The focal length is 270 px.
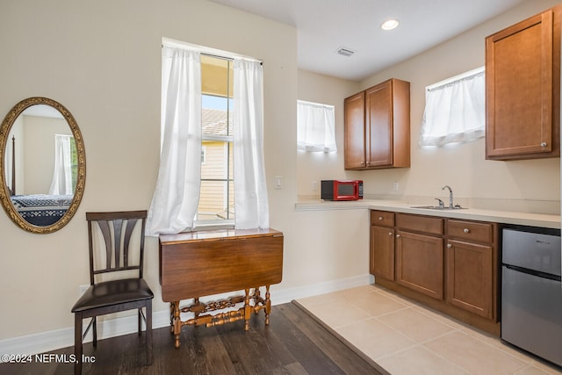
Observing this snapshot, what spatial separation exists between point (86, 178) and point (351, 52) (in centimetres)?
304

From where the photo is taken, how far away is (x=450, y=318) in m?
2.39

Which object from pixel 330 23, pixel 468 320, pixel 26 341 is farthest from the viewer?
pixel 330 23

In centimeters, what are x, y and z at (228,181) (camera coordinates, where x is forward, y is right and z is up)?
(265, -51, 6)

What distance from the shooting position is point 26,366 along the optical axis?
69.3 inches

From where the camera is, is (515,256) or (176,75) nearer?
(515,256)

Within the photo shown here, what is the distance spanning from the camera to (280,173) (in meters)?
2.73

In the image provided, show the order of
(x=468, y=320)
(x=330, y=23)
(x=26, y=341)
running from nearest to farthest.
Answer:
(x=26, y=341) → (x=468, y=320) → (x=330, y=23)

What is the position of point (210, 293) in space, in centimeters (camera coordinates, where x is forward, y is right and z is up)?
(201, -52, -78)

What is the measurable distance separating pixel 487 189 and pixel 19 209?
12.7 ft

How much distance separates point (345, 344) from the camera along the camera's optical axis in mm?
2002

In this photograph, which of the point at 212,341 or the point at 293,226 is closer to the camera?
the point at 212,341

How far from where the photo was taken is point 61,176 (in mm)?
1963

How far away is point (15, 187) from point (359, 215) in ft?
9.93

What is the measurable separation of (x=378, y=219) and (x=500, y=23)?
7.14 feet

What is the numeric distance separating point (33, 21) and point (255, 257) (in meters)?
2.30

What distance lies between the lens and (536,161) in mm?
2318

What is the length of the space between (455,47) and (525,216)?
1.94m

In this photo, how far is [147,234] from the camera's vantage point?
2174 mm

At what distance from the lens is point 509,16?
248 cm

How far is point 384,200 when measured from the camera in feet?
12.1

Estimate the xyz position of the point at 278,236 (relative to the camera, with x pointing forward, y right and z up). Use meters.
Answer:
(2.29, -0.02, -0.41)

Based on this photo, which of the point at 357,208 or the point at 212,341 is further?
the point at 357,208
